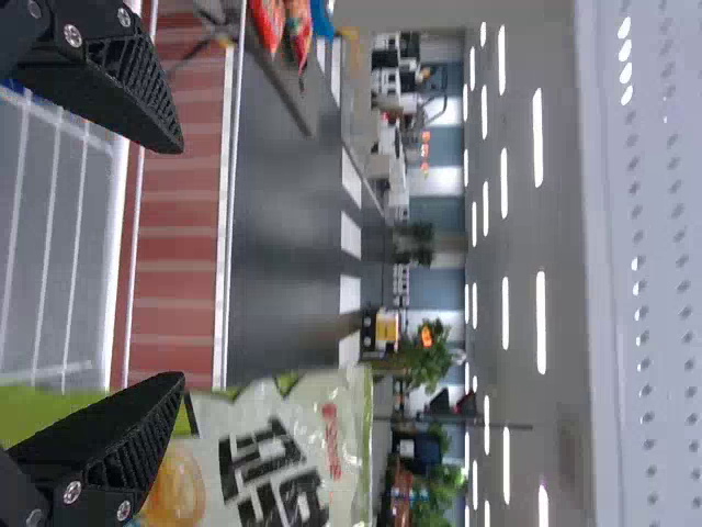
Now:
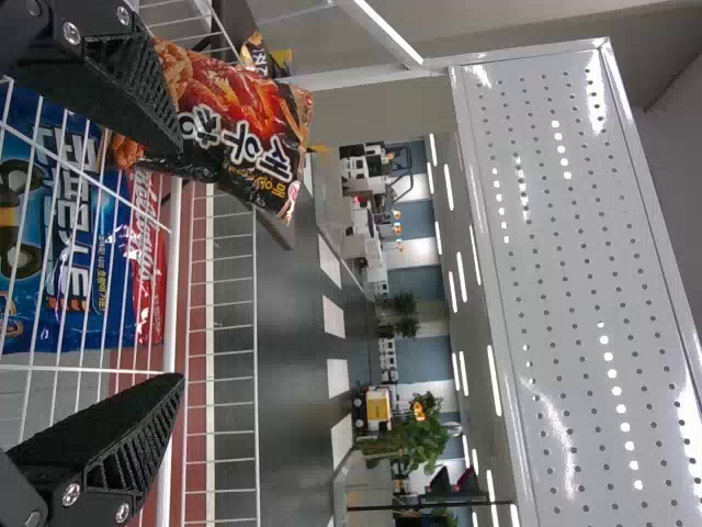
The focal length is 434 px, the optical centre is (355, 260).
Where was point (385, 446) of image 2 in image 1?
[390, 365]
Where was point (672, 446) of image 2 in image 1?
out of view
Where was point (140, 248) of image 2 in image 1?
out of view
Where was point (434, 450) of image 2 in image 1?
[437, 373]
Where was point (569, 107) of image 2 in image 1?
out of view
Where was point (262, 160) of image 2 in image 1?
out of view
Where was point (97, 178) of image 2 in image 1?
out of view
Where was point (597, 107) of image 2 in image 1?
out of view
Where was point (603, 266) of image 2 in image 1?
out of view
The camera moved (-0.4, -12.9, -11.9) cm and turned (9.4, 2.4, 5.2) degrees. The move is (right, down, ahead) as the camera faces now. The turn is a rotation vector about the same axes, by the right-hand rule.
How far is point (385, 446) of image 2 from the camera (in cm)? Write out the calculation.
In image 1: (390, 365)
Lens distortion: small
With the camera's turn undone = (390, 365) rotated by (-9.4, -2.4, -5.2) degrees = (386, 441)
Disparity in y = 441 - 446 = -5 px, too small to triangulate
Estimated depth ≈ 650.4 cm
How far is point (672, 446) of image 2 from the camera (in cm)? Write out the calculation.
In image 1: out of view, so can't triangulate
Estimated depth ≈ 38.9 cm
